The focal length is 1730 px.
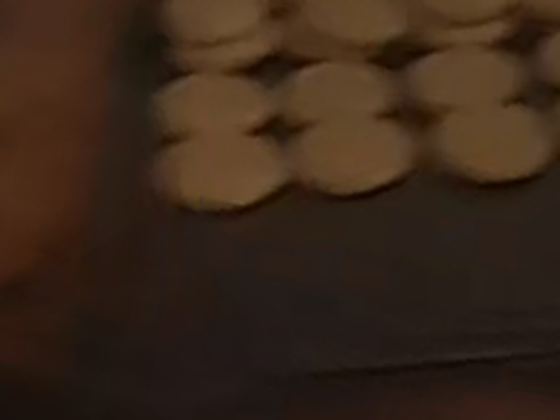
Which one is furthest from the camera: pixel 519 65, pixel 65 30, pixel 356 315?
pixel 65 30

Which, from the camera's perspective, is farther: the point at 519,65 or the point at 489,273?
the point at 519,65

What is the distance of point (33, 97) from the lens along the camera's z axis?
3.627 feet

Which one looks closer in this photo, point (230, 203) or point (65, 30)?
point (230, 203)

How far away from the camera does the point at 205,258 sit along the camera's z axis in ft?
3.116

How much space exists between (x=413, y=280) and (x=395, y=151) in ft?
0.288

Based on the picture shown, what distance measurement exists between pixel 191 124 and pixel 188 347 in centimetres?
15.5

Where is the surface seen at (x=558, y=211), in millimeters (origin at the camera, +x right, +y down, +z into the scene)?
(154, 1, 951)

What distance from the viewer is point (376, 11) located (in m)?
1.096

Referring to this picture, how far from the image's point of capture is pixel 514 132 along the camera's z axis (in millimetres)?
992

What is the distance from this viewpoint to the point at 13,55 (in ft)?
3.806

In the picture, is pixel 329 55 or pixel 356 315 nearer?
pixel 356 315

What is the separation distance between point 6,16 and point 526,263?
453 millimetres

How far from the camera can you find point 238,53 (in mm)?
1089

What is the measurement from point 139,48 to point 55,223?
0.193m

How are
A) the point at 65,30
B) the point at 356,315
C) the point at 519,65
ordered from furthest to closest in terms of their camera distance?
the point at 65,30 > the point at 519,65 > the point at 356,315

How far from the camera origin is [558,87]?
39.90 inches

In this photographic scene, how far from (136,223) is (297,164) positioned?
9.8cm

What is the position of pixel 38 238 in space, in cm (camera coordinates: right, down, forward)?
(-13.0, 1.5, 95.2)

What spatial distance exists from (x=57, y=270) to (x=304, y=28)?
0.830ft

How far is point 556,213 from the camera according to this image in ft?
3.120

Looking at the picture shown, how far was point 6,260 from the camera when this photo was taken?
0.935 m

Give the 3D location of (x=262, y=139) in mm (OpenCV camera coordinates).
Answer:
(-10, -41, 1011)
